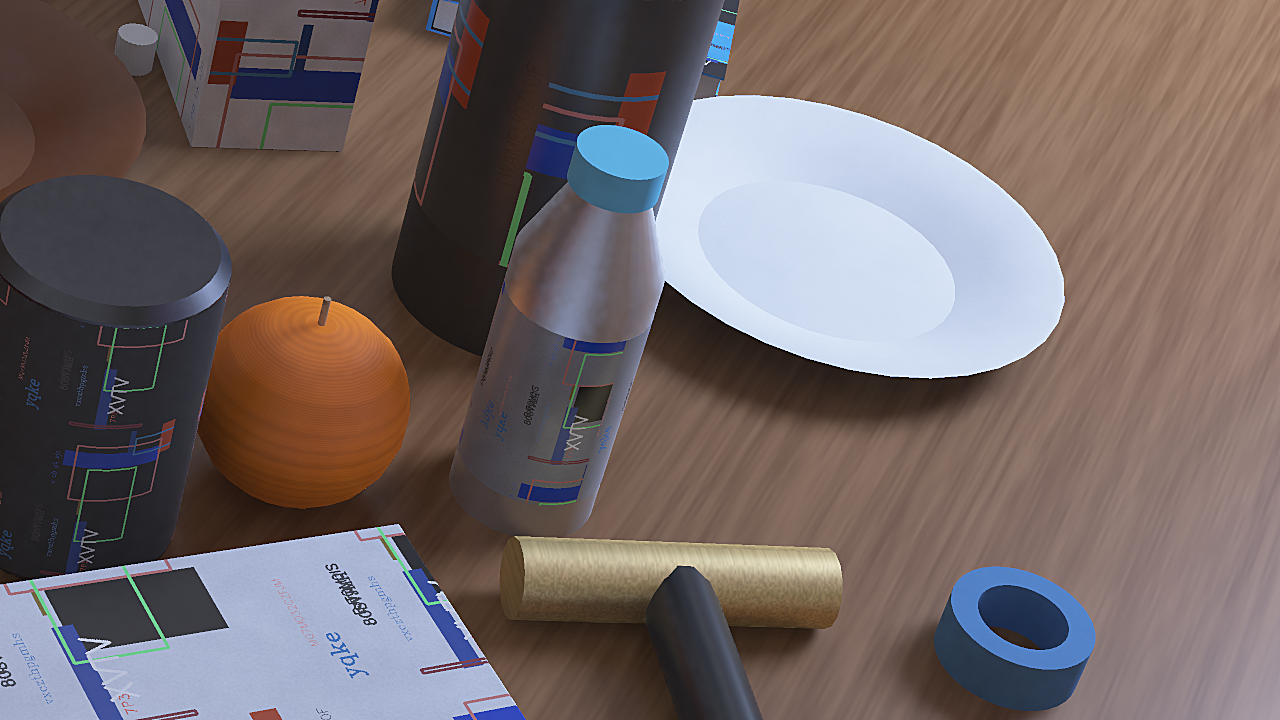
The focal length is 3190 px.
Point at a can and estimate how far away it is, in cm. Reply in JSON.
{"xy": [101, 369], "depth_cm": 93.4}
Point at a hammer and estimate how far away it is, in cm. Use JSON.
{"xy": [677, 603], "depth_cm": 102.0}
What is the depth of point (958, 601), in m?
1.066
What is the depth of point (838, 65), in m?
1.376
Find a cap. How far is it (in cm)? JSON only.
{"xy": [136, 48], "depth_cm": 122.1}
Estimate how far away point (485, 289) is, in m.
1.125
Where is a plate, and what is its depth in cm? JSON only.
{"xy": [852, 241], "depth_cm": 125.8}
